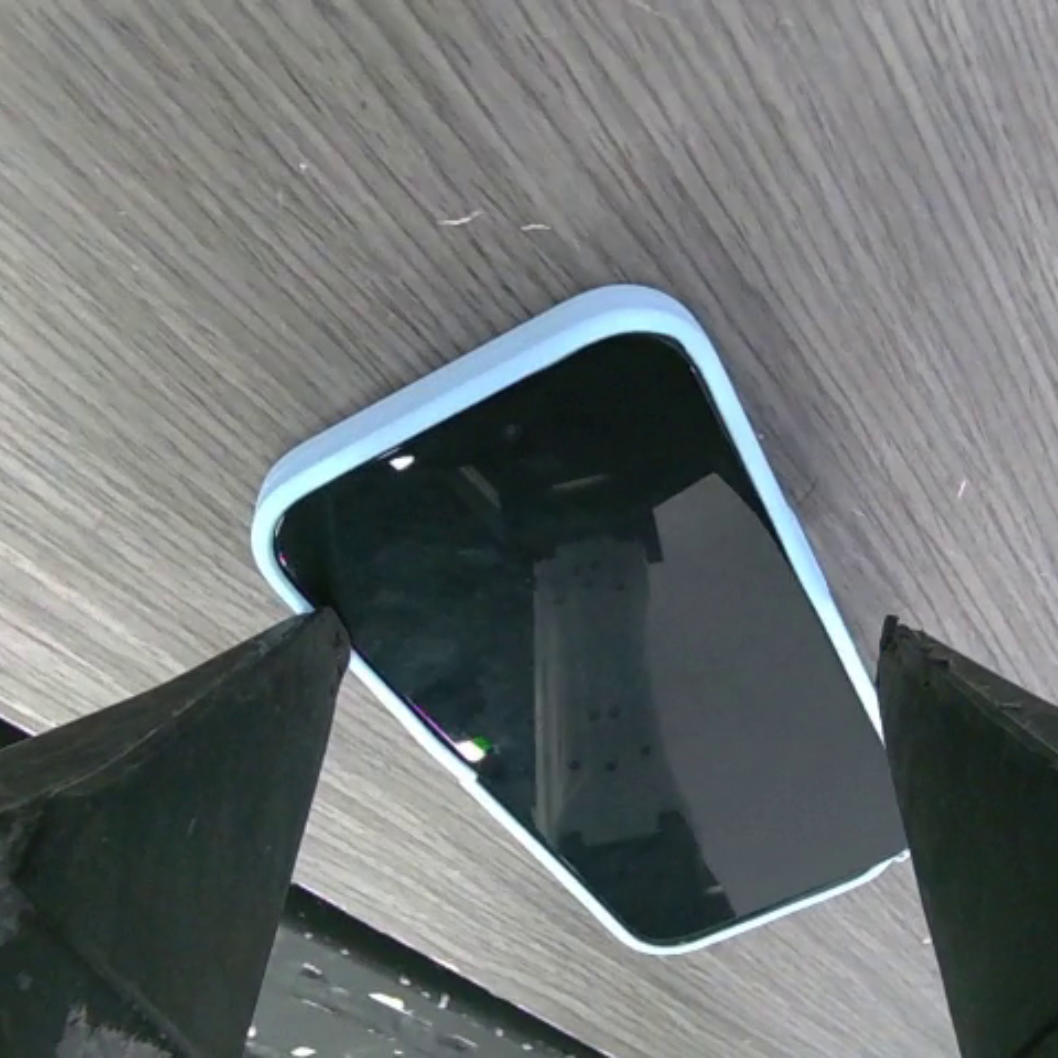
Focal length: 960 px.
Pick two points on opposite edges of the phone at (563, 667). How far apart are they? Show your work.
True size ≈ 7.6 cm
Endpoints: (420, 739), (808, 545)
Size in the image = √((808 - 420)² + (739 - 545)²) = 434 px
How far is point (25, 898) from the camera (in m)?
0.073
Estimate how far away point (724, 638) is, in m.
0.169
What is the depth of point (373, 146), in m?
0.122
